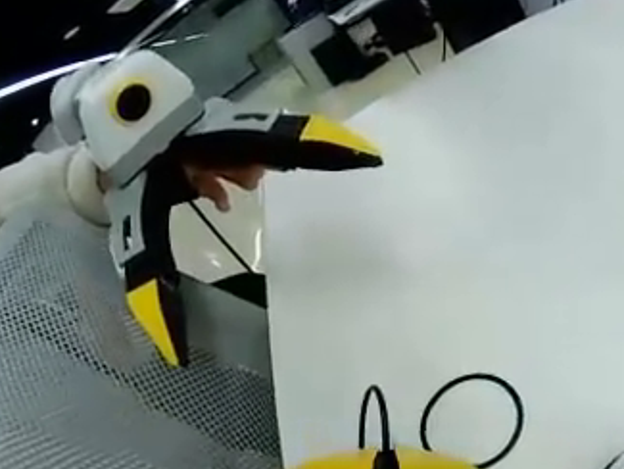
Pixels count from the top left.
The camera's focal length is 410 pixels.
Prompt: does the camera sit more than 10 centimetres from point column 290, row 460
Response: yes

